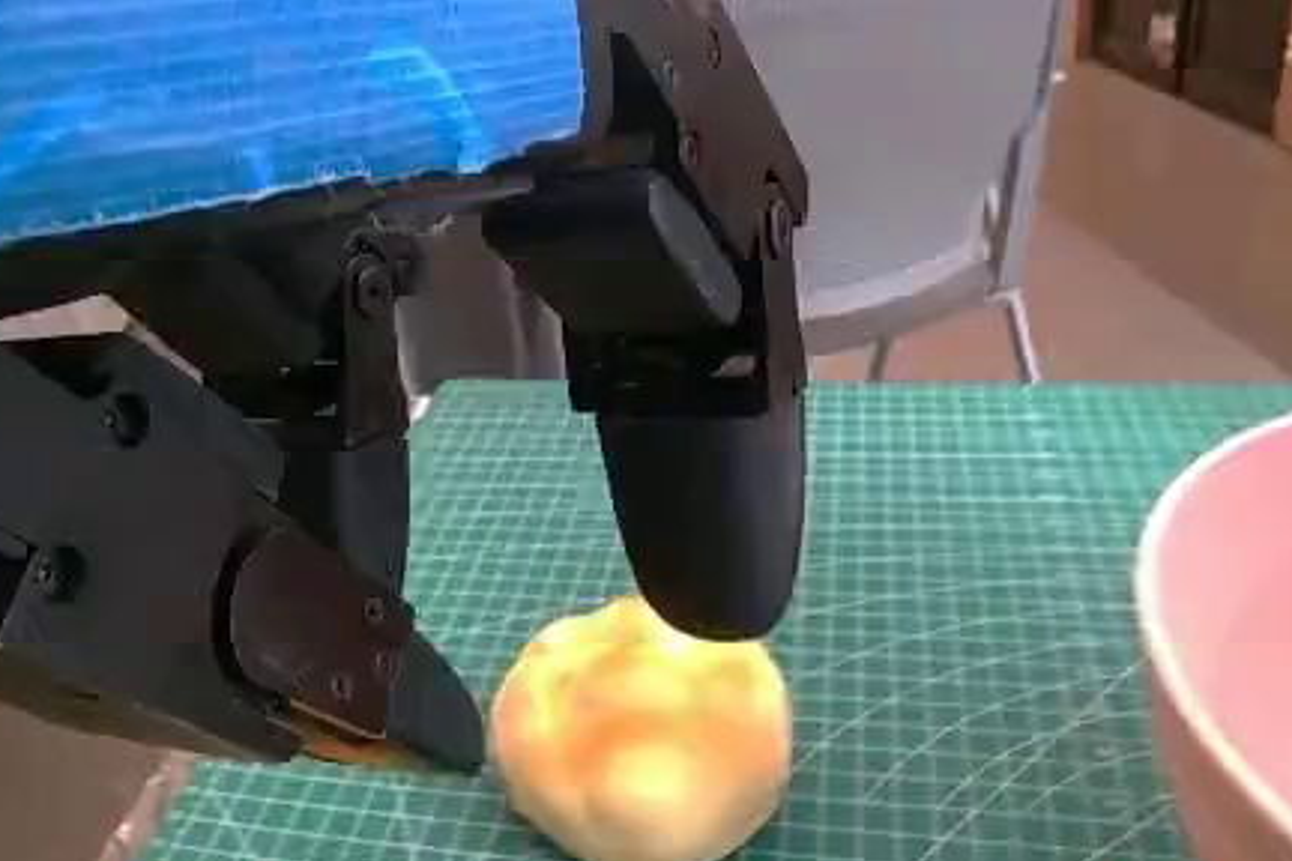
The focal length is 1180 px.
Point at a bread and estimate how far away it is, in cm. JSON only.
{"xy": [641, 736], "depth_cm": 28.5}
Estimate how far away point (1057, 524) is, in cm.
40.6
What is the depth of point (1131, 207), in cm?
231.9
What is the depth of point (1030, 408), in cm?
47.4
